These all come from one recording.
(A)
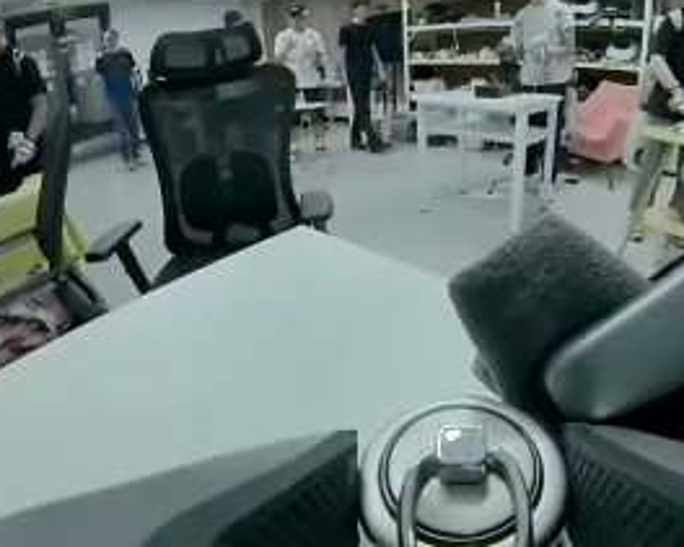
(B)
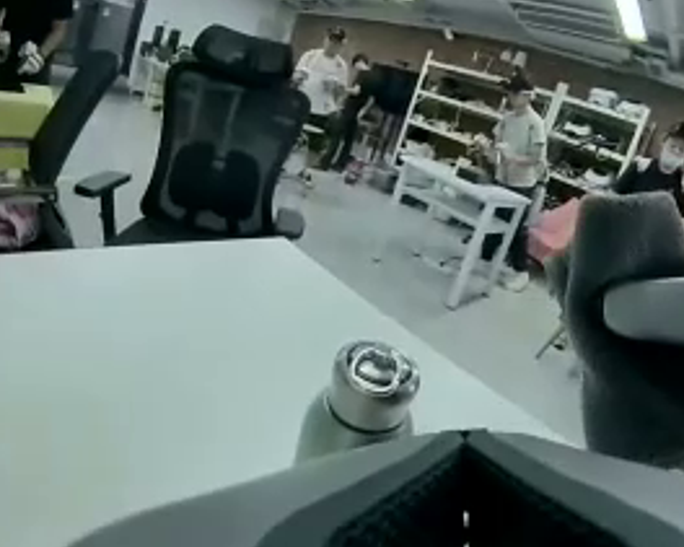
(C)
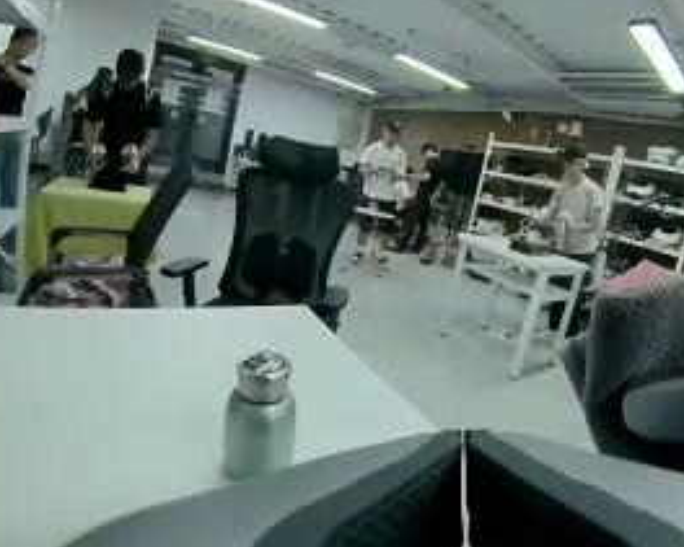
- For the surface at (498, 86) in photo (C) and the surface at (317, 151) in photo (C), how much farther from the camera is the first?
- By about 297.5 centimeters.
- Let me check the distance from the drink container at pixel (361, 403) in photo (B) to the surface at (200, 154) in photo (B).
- Approximately 137.1 centimeters.
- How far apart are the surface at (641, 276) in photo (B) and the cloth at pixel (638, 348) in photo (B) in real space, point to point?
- Around 3.4 centimeters, point to point.
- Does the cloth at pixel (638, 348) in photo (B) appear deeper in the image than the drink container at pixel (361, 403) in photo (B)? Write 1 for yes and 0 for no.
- 0
